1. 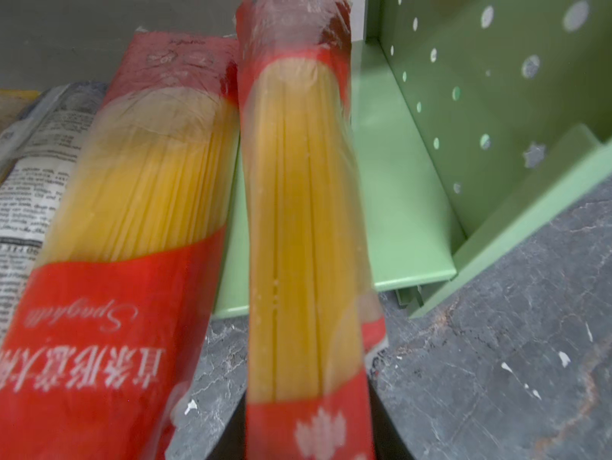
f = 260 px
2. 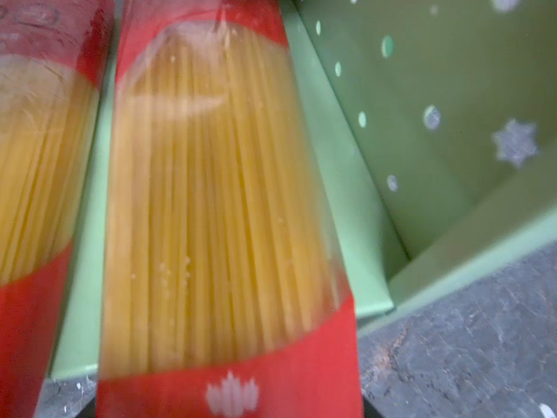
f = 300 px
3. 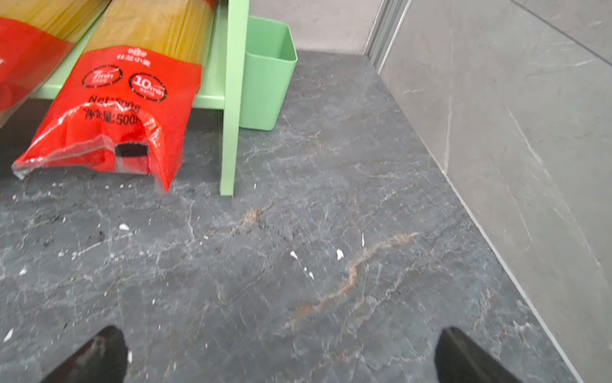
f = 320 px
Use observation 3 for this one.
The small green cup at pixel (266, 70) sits 0.33 m from the camera.
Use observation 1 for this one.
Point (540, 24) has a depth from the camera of 0.07 m.
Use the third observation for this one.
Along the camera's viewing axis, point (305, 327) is 0.28 m out.
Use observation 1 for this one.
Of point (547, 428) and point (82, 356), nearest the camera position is point (82, 356).
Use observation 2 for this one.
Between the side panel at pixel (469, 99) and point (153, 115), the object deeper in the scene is point (153, 115).
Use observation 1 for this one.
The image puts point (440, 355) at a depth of 0.22 m.
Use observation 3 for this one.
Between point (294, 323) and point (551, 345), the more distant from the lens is point (551, 345).
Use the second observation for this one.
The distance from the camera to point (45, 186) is 0.10 m.
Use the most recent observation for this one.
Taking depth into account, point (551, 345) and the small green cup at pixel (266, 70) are 0.37 m apart.
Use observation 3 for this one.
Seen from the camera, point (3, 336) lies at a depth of 0.22 m.
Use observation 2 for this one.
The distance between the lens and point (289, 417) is 0.06 m.
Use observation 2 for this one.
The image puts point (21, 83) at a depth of 0.12 m.
